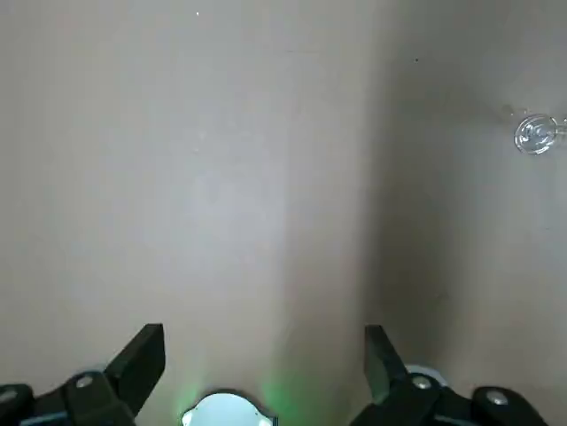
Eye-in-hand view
Relative to the camera, point x=354, y=272 sits at a depth of 24 inches.
The distance between the camera and point x=229, y=381 comes out to 28 inches.
Point x=31, y=25 appears at a camera distance of 21 inches.
The segment joining point x=354, y=272 and point x=482, y=284 has a length of 9 inches.
From the lens, point x=515, y=311 is about 24 inches away.
Looking through the camera, point x=434, y=290 is about 24 inches away.
In this image, the depth of point x=482, y=284 is roughly 24 inches.
